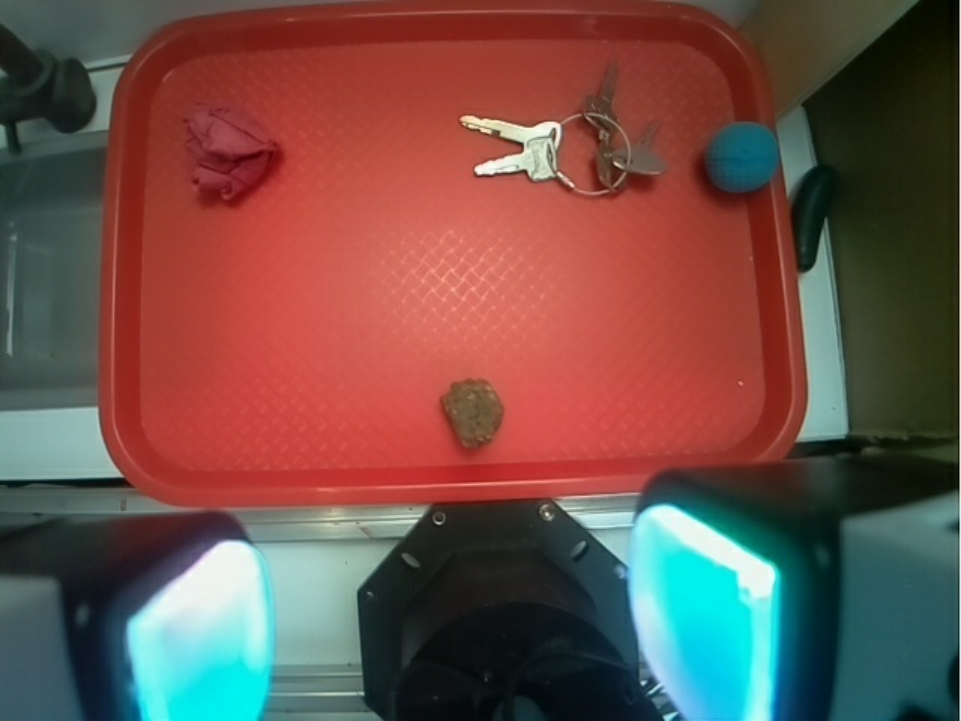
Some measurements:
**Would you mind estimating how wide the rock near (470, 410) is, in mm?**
Best guess: 32 mm.

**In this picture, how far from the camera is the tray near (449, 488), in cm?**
I'd estimate 27 cm.

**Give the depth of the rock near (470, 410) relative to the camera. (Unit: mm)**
It's about 267 mm away.

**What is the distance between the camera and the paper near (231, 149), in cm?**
The camera is 28 cm from the paper near (231, 149).

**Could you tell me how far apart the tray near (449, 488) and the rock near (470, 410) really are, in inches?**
Somewhere around 2 in.

